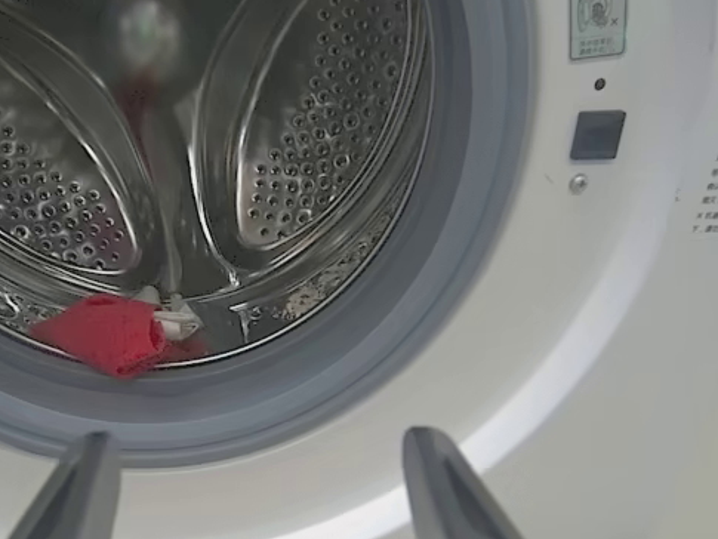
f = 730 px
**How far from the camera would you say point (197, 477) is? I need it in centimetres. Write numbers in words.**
thirty-six centimetres

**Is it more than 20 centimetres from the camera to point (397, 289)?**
yes

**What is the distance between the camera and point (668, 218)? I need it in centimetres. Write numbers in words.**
thirty-three centimetres

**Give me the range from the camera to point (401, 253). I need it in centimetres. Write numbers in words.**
thirty-five centimetres

